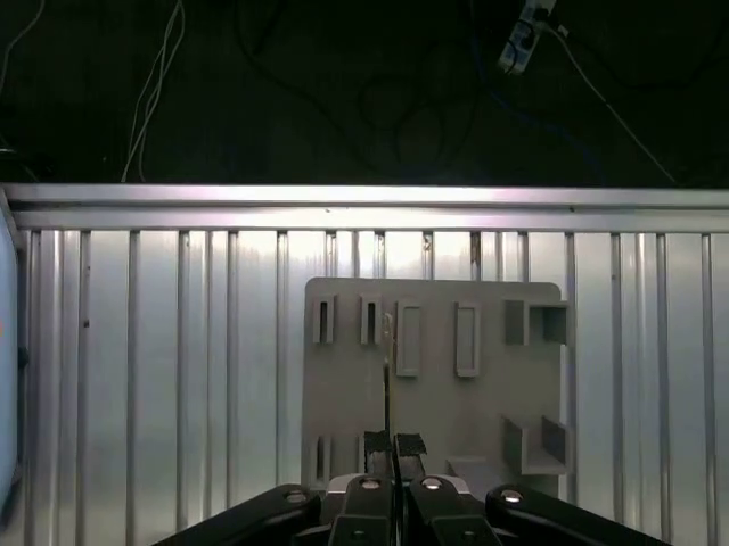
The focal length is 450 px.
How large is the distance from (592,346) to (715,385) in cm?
11.0

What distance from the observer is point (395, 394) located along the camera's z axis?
0.354 metres

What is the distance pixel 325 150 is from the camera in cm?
120.7

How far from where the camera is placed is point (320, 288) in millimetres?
362

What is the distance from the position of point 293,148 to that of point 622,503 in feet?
3.510

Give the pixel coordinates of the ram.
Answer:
[387, 381]

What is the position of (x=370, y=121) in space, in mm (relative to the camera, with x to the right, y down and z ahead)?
(22, -428, 1215)

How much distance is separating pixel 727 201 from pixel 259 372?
0.420 m

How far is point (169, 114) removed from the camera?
1201 mm

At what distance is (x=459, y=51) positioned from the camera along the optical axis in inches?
48.47

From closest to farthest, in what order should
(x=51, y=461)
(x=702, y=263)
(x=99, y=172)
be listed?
(x=51, y=461), (x=702, y=263), (x=99, y=172)

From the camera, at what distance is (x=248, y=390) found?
14.32 inches

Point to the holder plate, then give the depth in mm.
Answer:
[490,388], 362 mm

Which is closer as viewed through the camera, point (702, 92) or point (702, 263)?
point (702, 263)

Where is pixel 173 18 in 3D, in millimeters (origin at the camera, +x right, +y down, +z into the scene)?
(-517, -715, 1221)

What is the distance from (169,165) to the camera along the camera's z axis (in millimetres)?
1193

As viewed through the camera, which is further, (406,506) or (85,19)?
(85,19)

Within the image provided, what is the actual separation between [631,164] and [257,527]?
4.705 feet

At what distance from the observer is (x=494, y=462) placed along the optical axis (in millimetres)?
360
